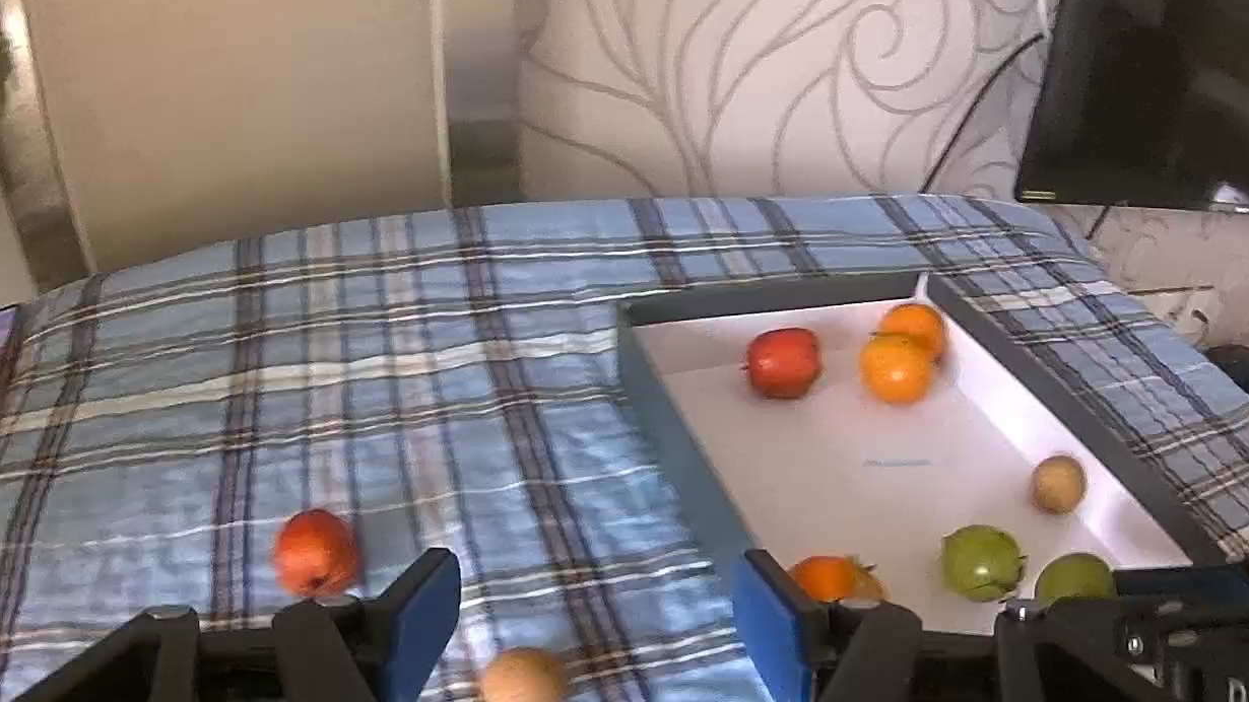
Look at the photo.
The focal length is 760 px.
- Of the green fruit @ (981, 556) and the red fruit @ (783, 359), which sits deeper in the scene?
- My answer is the red fruit.
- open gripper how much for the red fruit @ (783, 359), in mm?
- Best guess: 34 mm.
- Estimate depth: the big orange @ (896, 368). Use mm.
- That's 327 mm.
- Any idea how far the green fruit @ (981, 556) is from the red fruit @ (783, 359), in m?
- Close to 0.125 m.
